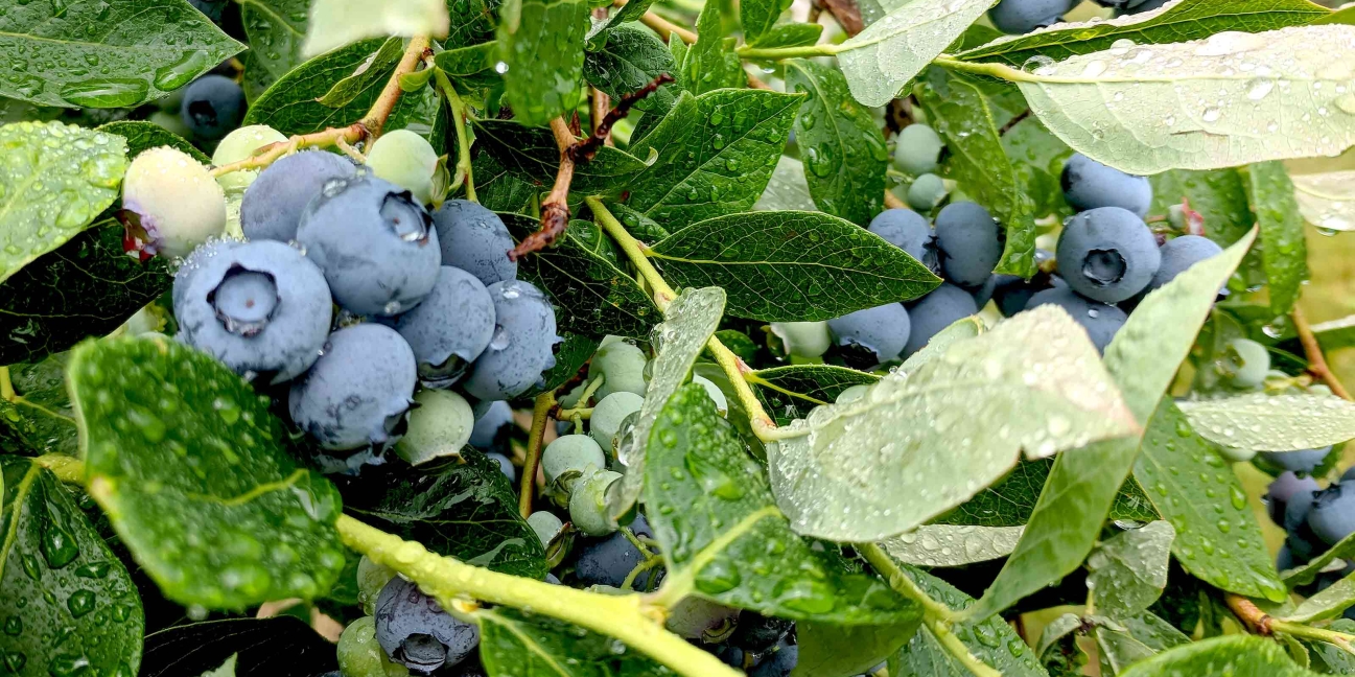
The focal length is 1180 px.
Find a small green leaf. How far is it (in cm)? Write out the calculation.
Location: (945, 430)
Endpoints: (778, 502), (1100, 366)
Size in the image = sqrt((1100 - 778)^2 + (502 - 366)^2) = 350 px
True size ≈ 3.3 cm
Distance = focal length * true size / size in the image = 1180 * 3.3 / 350 = 11.1 cm
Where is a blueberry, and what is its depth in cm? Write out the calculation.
Location: (254, 307)
Endpoints: (174, 278), (327, 336)
Size in the image = sqrt((327 - 174)^2 + (336 - 278)^2) = 164 px
True size ≈ 1.6 cm
Distance = focal length * true size / size in the image = 1180 * 1.6 / 164 = 11.5 cm
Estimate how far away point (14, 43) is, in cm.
17.1
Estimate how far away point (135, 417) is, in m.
0.106
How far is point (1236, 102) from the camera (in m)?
0.170
